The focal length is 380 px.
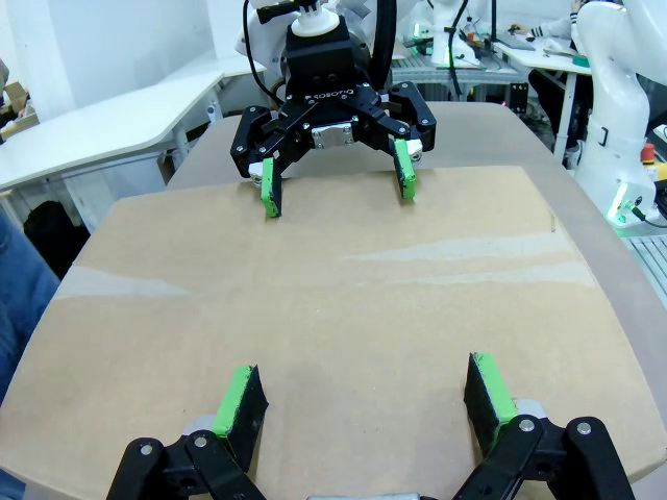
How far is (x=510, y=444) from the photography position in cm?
8.0

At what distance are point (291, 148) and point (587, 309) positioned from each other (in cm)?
23.0

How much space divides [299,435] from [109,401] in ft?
0.300

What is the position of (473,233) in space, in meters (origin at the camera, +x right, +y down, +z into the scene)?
(0.086, -0.013, 0.221)

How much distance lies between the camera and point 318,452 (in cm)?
12.5

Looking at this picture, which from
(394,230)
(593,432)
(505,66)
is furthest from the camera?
(505,66)

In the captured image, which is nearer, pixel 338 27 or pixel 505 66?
pixel 338 27

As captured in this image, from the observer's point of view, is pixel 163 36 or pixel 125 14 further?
pixel 163 36

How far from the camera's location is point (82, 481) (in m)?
0.111

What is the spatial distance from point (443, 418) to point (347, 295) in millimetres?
79

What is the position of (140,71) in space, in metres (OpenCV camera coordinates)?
(-1.054, -1.005, 1.710)

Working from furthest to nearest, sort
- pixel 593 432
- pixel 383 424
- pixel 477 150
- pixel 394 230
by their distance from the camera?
pixel 477 150
pixel 394 230
pixel 383 424
pixel 593 432

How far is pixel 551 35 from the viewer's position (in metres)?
1.721

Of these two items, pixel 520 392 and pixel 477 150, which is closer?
pixel 520 392

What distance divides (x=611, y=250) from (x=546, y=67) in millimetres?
1365

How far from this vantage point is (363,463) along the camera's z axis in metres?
0.120

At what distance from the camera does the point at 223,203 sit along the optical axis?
0.902ft

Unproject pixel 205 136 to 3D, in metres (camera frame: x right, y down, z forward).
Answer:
(-0.237, -0.220, 0.653)

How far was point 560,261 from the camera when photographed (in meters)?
0.191

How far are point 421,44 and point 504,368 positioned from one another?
1.928 meters

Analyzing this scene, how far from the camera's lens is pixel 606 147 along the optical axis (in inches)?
19.93

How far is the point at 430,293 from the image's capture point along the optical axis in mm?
185

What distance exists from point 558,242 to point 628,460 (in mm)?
142
